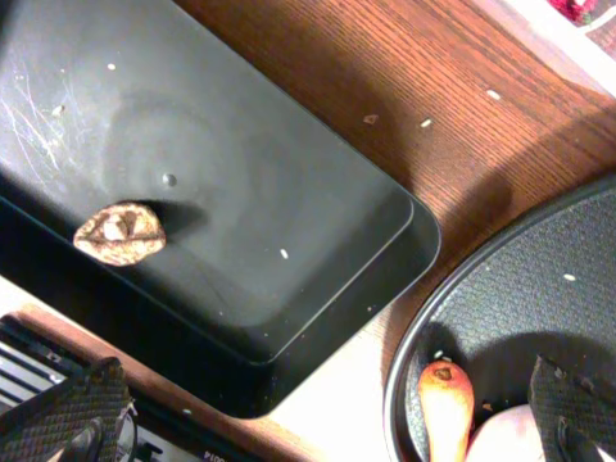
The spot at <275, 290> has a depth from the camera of 27.0cm.
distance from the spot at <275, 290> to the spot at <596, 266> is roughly 19.3cm
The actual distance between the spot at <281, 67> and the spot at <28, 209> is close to 18.6cm.
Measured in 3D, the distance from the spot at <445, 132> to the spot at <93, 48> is 19.0cm.
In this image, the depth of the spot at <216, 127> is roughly 23.1cm.
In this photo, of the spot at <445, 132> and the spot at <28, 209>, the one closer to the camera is the spot at <445, 132>.
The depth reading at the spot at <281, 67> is 21.5cm.
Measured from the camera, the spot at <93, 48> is 22.3cm away.
